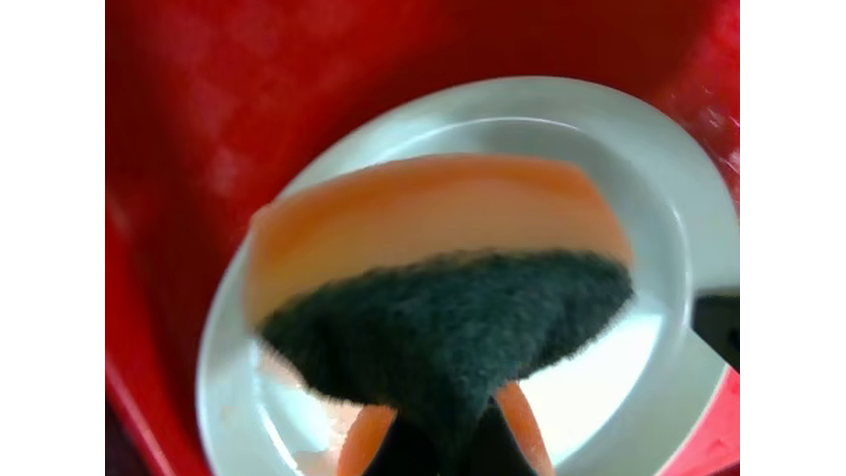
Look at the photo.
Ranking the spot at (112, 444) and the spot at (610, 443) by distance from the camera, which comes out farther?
the spot at (610, 443)

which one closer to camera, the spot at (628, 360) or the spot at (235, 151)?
the spot at (235, 151)

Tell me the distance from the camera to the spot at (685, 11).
roughly 14.1 centimetres

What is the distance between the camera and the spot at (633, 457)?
roughly 19.4 centimetres

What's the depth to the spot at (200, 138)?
roughly 12.2 centimetres

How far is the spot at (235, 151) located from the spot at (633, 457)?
roughly 20.0 centimetres

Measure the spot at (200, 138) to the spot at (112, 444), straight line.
roughly 9.8 centimetres

